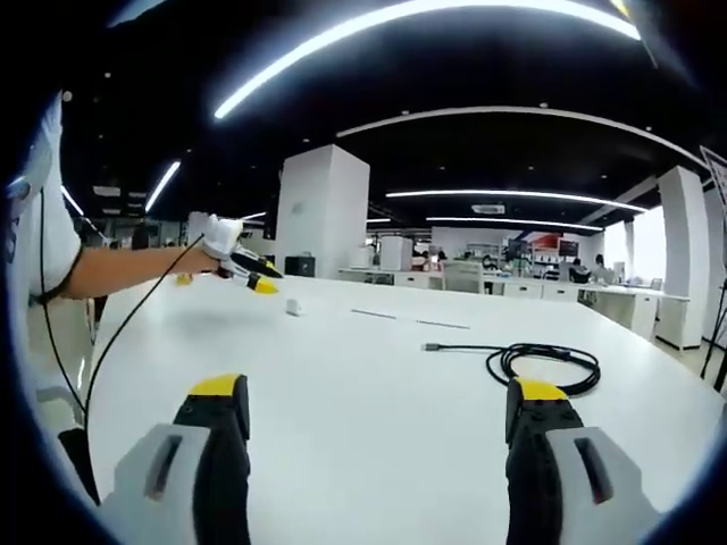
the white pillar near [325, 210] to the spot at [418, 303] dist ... 2.83 meters
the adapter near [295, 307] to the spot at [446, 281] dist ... 1.91 meters
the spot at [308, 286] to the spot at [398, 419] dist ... 0.94 meters
